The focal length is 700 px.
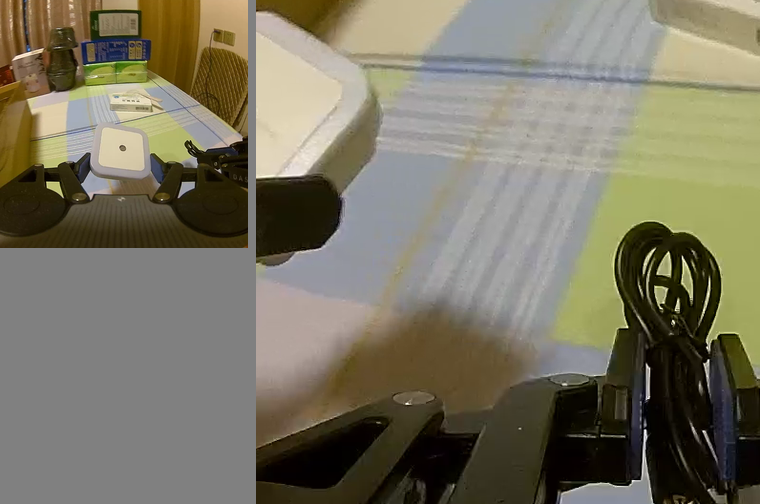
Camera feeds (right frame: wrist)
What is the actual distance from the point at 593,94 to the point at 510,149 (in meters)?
0.058

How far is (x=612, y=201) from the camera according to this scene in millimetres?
319

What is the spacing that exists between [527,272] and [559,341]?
0.128ft

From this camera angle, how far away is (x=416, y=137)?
15.02 inches

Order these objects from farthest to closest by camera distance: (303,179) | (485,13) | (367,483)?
(485,13)
(303,179)
(367,483)

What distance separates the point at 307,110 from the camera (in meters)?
0.195

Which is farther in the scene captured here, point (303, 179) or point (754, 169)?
point (754, 169)

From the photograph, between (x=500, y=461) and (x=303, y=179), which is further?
(x=303, y=179)

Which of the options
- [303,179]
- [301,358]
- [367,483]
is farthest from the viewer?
[301,358]

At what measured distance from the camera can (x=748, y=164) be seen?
0.318 metres

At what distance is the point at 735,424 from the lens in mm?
95

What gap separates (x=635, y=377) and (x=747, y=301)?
0.562ft

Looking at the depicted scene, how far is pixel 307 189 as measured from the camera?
17.1cm

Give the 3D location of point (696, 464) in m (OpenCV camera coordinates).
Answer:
(0.031, 0.037, 0.117)

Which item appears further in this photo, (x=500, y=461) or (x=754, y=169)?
(x=754, y=169)

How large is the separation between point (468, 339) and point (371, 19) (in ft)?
0.965

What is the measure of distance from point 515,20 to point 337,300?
0.231 metres

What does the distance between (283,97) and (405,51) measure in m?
0.263

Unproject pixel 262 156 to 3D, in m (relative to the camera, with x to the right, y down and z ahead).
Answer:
(-0.069, -0.024, 0.190)

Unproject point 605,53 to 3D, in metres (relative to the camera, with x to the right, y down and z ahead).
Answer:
(0.055, -0.114, 0.402)

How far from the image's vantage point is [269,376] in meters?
0.287

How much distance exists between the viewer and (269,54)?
204 mm

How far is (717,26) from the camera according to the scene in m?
0.382
